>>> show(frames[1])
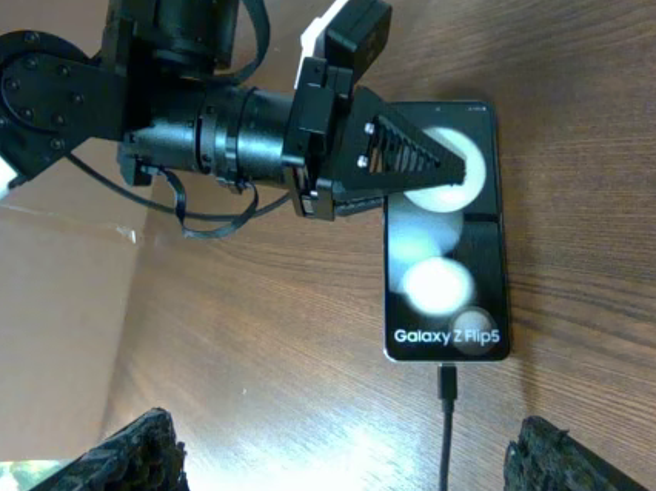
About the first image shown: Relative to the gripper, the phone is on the right.
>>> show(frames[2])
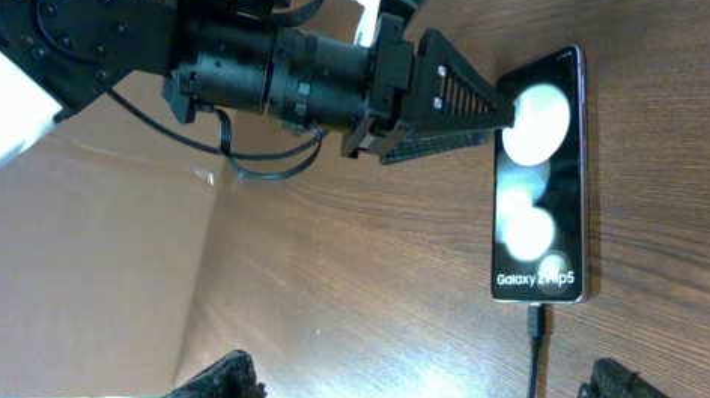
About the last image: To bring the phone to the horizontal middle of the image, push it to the left.
